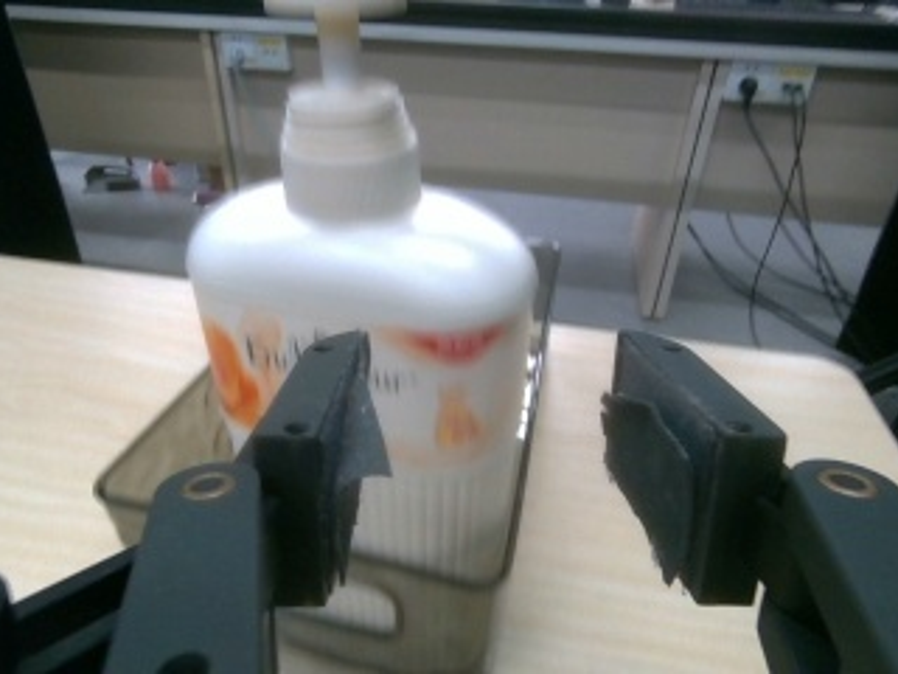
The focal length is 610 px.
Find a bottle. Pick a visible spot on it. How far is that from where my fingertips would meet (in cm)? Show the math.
Where the fingertips would meet: at (485, 372), depth ≈ 11.2 cm
Bottle: at (340, 248), depth ≈ 15.0 cm
Forward = object depth - fingertip depth = 15.0 - 11.2 = 3.8 cm
Right of the fingertips ≈ -3.2 cm
Down from the fingertips ≈ -2.8 cm
Distance = √(forward² + right² + down²) = √(3.8² + (-3.2)² + (-2.8)²) = 5.7 cm
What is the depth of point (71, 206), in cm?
223.0
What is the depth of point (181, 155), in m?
1.687
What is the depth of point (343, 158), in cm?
14.4
